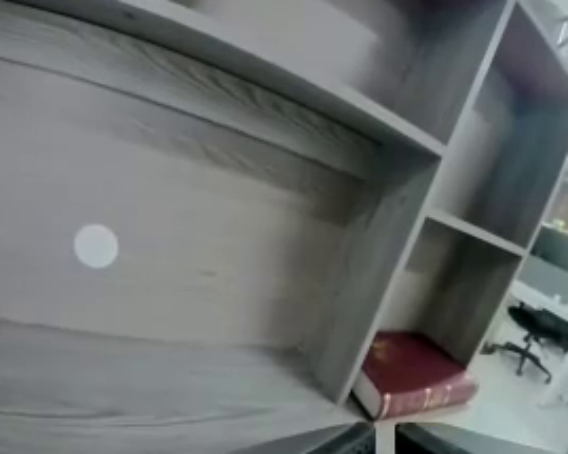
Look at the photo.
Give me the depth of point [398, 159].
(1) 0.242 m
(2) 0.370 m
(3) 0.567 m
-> 2
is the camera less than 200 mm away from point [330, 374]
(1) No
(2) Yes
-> 1
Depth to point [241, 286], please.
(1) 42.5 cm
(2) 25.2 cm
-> 1
